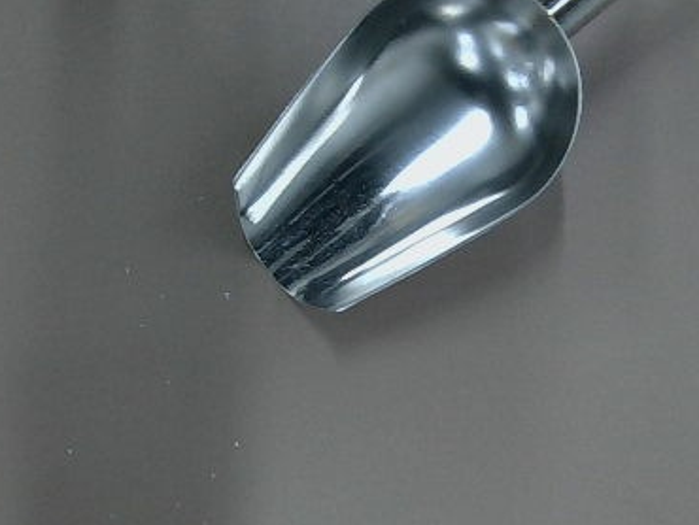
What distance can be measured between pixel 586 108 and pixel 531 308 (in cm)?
9.0

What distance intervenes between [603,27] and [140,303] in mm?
232

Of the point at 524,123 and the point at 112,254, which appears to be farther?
the point at 112,254

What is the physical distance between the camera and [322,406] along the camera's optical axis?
0.368 metres

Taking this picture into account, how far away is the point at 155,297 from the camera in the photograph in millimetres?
375

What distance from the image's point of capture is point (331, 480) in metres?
0.364

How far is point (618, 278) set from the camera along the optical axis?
0.372 m

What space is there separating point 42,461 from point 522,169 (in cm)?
23.4

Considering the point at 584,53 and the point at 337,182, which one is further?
the point at 584,53

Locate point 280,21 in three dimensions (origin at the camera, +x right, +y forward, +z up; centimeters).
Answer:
(-3.0, 38.8, 10.4)

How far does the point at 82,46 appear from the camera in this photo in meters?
0.389

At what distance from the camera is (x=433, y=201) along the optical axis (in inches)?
13.85

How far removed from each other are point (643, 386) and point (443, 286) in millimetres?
95

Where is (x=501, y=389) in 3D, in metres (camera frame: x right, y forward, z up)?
(0.065, 0.367, -0.054)

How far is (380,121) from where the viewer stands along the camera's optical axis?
0.354m

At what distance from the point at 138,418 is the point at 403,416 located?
11.2 centimetres

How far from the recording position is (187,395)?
1.215ft

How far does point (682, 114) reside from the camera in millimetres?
379

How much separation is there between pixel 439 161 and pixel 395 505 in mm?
144

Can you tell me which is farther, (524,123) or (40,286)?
(40,286)

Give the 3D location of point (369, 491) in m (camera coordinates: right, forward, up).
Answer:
(0.008, 0.364, -0.097)
